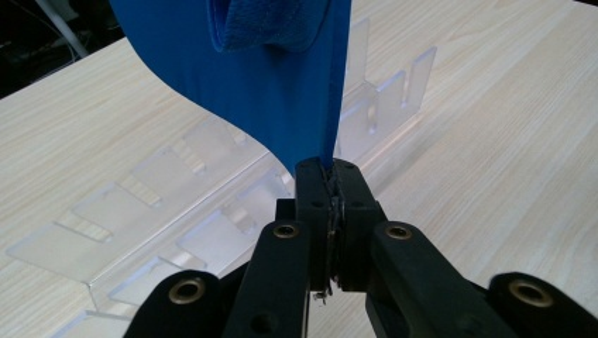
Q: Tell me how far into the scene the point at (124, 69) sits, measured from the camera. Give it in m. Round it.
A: I'd estimate 0.38 m.
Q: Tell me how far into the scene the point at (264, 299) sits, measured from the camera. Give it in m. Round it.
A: I'd estimate 0.05 m.
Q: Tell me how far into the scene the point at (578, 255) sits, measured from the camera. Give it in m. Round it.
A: I'd estimate 0.19 m.
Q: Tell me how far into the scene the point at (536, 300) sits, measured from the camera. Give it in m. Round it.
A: I'd estimate 0.05 m.
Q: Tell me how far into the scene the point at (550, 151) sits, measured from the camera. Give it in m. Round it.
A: I'd estimate 0.24 m.
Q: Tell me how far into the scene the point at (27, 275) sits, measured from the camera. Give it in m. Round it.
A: I'd estimate 0.23 m.
